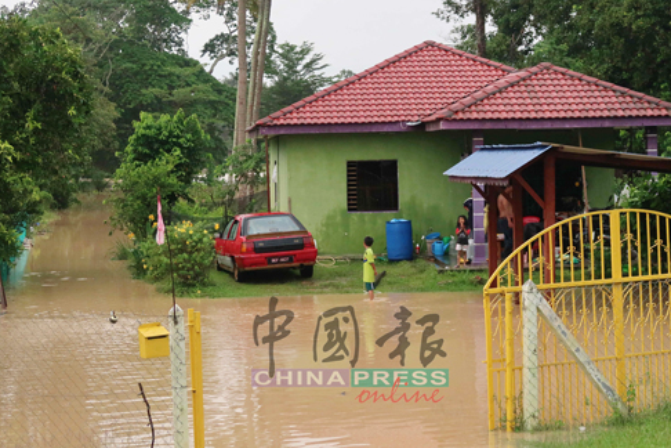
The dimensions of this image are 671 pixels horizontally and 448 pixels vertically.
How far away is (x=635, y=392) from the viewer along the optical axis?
9073mm

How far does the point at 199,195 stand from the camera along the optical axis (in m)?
27.8

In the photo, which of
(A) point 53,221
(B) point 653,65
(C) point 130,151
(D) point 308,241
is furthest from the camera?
(A) point 53,221

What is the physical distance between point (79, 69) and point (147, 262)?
14.6ft

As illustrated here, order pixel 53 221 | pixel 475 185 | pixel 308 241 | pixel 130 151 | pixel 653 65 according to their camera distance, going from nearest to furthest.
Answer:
1. pixel 475 185
2. pixel 308 241
3. pixel 130 151
4. pixel 653 65
5. pixel 53 221

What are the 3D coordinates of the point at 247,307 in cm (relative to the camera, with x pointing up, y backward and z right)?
(-157, -1694, -165)

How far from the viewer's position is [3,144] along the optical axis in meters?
17.4

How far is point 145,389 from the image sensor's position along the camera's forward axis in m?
10.6

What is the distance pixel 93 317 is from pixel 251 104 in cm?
2056

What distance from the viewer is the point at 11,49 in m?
18.5

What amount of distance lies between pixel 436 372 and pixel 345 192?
11.6m

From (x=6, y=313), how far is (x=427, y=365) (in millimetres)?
8848

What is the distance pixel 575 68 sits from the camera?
110 ft

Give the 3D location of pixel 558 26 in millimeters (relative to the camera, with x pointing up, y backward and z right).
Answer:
(7831, -35797, 8875)

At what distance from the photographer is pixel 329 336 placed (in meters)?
14.1

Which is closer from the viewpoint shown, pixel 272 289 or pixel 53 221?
pixel 272 289

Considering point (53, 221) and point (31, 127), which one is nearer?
point (31, 127)

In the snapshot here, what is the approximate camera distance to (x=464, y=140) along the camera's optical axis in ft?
73.1

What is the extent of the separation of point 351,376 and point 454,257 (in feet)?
32.6

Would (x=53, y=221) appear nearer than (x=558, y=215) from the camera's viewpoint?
No

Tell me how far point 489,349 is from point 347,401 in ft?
8.06

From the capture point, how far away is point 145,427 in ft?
29.5

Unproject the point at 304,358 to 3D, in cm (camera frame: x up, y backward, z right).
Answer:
(-185, -1241, -43)
